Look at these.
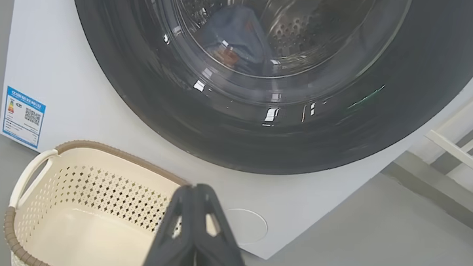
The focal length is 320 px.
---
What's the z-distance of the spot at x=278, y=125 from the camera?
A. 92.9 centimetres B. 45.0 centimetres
B
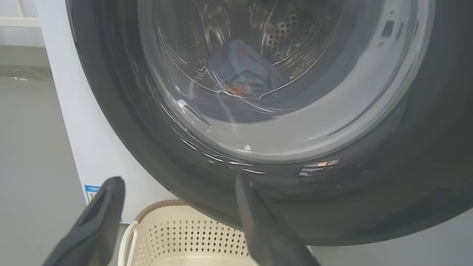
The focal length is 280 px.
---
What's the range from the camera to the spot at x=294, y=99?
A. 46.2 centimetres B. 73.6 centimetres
A
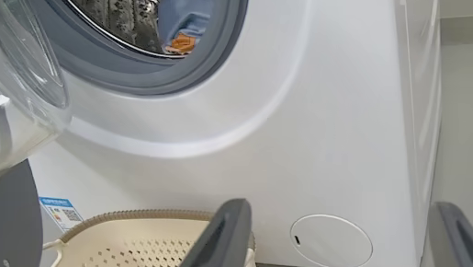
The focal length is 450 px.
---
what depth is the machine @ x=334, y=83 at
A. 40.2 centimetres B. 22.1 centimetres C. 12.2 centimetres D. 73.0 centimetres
A
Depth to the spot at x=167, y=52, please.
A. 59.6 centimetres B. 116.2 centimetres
A
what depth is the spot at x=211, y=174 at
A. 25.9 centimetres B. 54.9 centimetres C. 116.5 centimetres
B
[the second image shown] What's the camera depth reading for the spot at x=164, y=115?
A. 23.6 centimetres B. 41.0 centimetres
B
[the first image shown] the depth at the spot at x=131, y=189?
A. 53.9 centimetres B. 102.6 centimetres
A
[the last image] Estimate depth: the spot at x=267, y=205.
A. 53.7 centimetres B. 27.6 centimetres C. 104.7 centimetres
A
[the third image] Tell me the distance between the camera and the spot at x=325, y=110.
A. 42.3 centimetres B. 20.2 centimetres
A
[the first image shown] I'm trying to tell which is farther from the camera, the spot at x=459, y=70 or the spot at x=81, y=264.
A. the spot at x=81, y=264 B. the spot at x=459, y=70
A
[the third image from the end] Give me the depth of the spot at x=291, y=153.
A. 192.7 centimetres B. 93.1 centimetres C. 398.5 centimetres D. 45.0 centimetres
D
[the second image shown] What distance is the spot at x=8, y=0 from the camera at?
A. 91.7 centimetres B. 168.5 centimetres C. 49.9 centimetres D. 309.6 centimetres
A
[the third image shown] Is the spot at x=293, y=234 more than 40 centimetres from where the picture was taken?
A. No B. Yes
B
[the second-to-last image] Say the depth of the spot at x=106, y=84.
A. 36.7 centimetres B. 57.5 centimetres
A
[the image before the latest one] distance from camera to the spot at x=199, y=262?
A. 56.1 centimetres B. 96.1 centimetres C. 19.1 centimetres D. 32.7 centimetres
A
